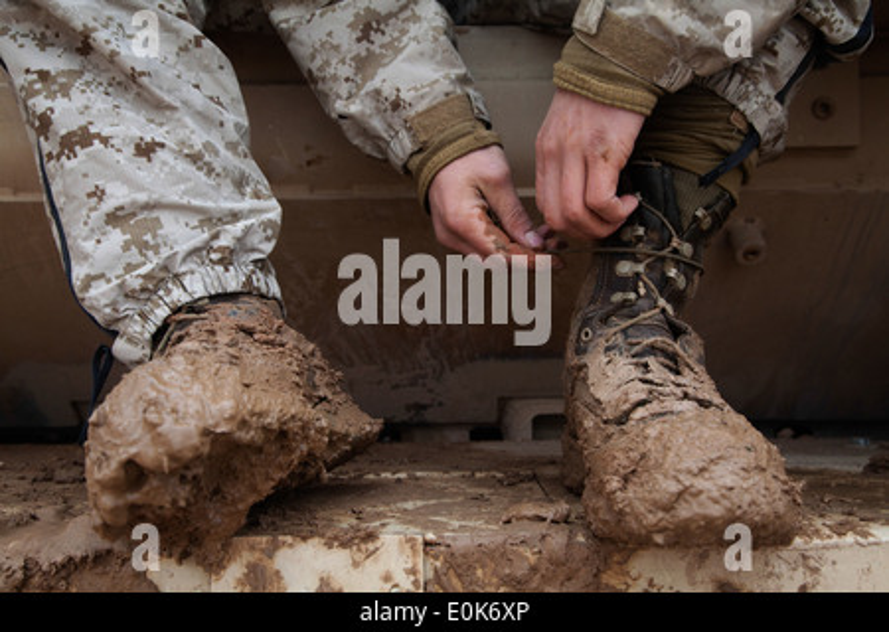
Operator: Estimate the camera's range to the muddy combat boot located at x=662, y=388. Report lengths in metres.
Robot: approximately 1.019 m
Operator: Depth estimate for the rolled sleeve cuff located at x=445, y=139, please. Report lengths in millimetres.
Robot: approximately 1153 mm
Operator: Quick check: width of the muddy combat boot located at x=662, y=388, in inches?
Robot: approximately 4.0 in
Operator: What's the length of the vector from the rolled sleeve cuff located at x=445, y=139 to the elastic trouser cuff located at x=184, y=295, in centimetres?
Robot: approximately 25.3 cm
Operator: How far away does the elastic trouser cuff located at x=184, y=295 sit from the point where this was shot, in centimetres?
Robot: approximately 104.2 cm
